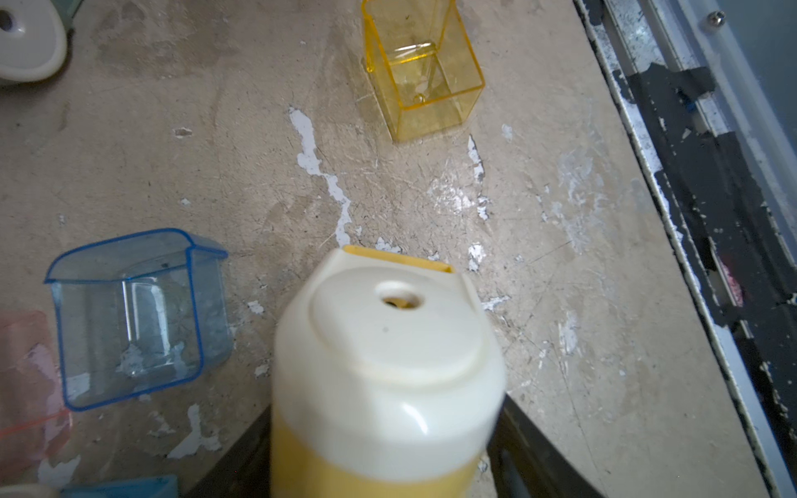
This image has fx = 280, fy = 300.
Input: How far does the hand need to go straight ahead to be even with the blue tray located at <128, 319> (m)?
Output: Around 0.042 metres
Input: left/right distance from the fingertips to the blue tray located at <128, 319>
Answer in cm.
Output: Left 12.8 centimetres
